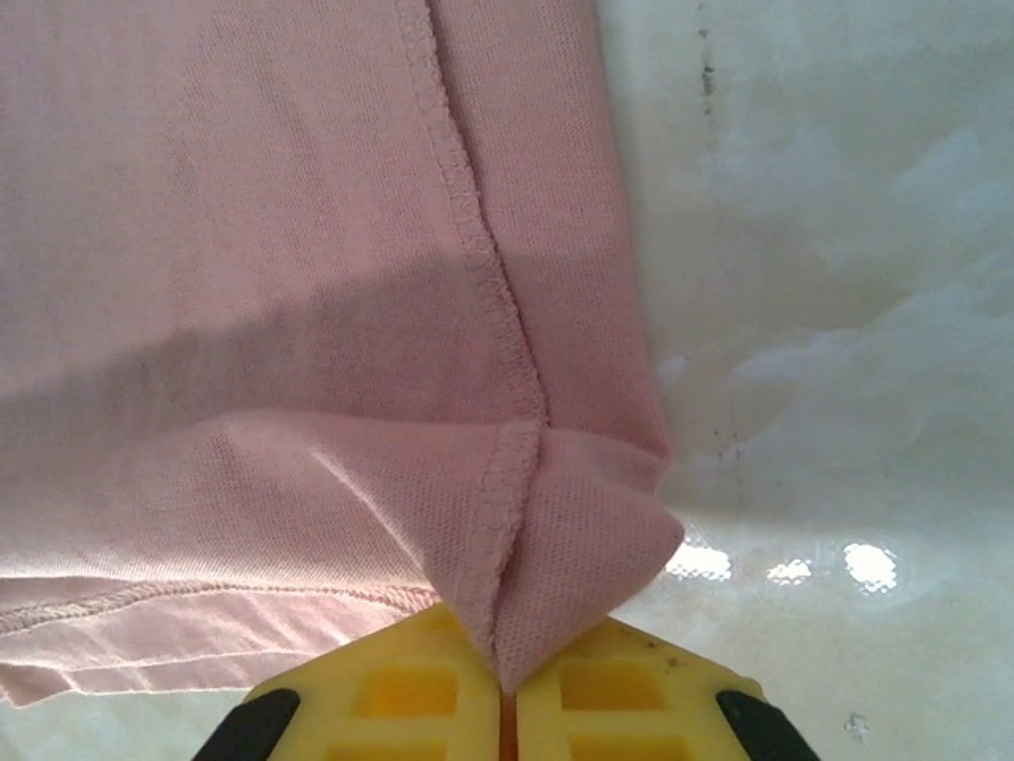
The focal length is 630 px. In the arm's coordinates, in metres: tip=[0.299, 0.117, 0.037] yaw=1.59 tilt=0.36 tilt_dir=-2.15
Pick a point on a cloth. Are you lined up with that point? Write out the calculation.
Cloth: pixel (325, 379)
Spot straight below the gripper: (554, 535)
Offset right in the picture ~ -0.044 m
Offset up in the picture ~ 0.029 m
Picture right, in the arm's axes = (cos(yaw), sin(yaw)) = (cos(1.59), sin(1.59)) = (-0.019, 1.000)
Picture up, in the arm's axes = (-sin(yaw), cos(yaw)) = (-1.000, -0.019)
Move = offset right * picture right + offset up * picture up = -0.044 * (-0.019, 1.000) + 0.029 * (-1.000, -0.019) = (-0.028, -0.045) m
Target = tip + move = (0.299, 0.117) + (-0.028, -0.045) = (0.271, 0.072) m
Distance to move = sqrt((-0.028)**2 + (-0.045)**2) = 0.053 m
Lined up (within 0.02 m)? 0.053 >= 0.02, so no
